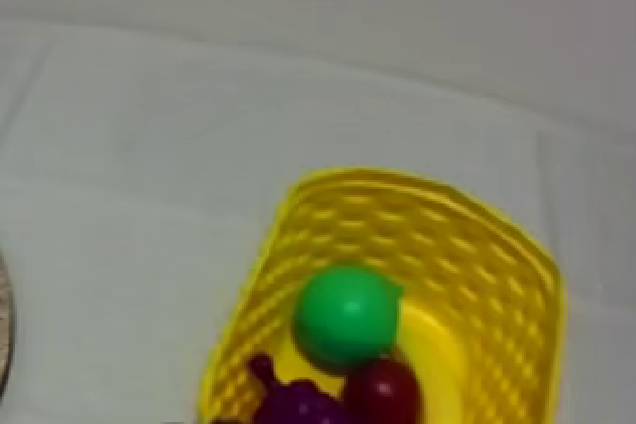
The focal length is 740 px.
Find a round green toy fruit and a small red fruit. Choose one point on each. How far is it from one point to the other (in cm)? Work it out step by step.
Round green toy fruit: pixel (347, 315), depth ≈ 42.5 cm
Small red fruit: pixel (385, 394), depth ≈ 41.7 cm
Difference across the image ≈ 5.1 cm
Depth difference = 42.5 - 41.7 = 0.8 cm
Total distance = √(difference across the image² + depth difference²) = √(5.1² + 0.8²) = 5.2 cm
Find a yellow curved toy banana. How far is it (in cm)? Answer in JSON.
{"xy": [447, 402], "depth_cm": 45.0}
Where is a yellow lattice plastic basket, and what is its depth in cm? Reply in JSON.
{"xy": [512, 328], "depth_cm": 43.8}
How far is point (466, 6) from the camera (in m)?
0.58
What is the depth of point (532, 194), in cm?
57.3
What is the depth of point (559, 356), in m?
0.37
